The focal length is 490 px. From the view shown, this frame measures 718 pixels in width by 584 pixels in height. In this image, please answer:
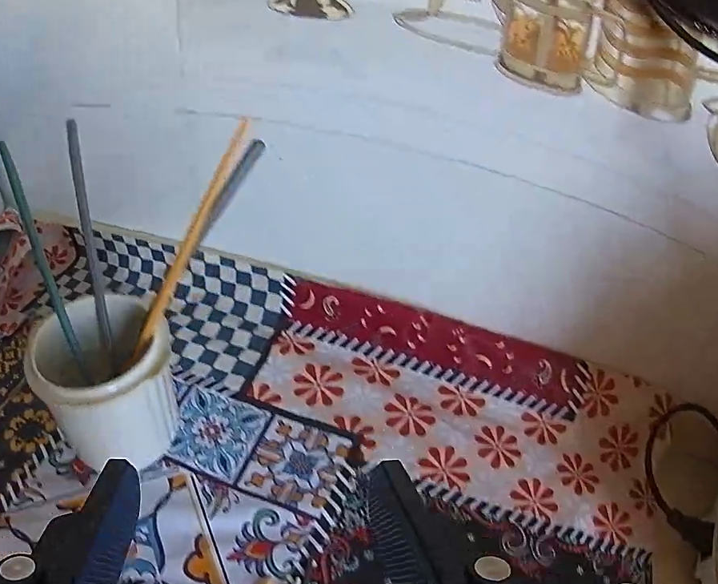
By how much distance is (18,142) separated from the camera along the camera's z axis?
0.406m

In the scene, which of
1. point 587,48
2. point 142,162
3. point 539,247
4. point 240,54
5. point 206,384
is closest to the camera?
point 587,48

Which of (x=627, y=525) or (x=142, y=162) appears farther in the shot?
(x=142, y=162)

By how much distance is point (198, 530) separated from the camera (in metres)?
0.271

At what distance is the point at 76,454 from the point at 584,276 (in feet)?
1.260

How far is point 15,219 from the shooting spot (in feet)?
1.331

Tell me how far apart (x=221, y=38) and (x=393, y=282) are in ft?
0.733

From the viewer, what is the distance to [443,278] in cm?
37.4

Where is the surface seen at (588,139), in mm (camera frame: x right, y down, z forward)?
(149, -97, 279)

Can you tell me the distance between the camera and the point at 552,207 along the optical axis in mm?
314

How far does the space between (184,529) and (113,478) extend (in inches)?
8.30

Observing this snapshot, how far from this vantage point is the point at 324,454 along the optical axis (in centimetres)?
32.9

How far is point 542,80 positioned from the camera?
268 mm

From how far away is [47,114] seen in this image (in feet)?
1.238

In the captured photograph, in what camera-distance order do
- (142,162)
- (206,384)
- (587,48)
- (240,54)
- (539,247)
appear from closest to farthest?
(587,48) < (240,54) < (539,247) < (206,384) < (142,162)

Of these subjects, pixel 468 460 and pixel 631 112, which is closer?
pixel 631 112

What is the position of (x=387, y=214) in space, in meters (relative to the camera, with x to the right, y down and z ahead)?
(0.022, -0.056, 0.357)

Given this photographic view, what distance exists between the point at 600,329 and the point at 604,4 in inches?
9.14

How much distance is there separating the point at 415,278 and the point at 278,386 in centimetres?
13.4

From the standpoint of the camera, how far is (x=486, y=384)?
0.384 m

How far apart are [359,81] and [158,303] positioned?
18.9 centimetres

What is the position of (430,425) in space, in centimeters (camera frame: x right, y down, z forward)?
(5.5, 9.7, 35.8)

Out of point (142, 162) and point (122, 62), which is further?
point (142, 162)
